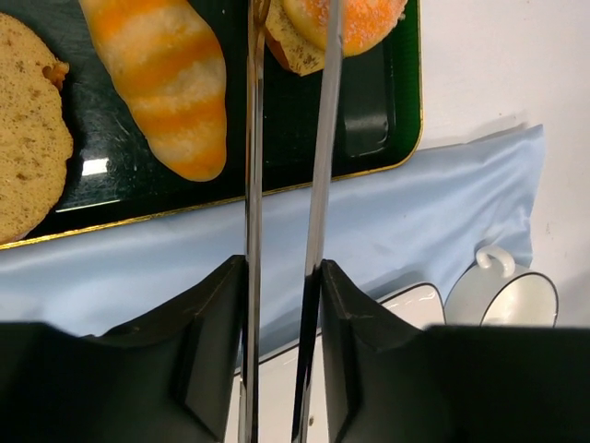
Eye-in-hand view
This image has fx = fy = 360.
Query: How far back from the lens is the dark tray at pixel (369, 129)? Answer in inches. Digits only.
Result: 10.7
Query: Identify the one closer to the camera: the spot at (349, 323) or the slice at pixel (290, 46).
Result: spot at (349, 323)
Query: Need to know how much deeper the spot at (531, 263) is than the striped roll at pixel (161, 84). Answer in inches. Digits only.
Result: 8.5
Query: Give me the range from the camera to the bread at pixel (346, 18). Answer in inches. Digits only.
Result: 7.5
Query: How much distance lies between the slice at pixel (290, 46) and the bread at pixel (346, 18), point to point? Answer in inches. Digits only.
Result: 1.5
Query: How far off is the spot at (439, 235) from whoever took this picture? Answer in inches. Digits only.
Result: 12.7
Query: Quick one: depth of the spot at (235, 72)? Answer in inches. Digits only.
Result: 9.0
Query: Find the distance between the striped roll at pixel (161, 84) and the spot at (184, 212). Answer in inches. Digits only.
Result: 2.9
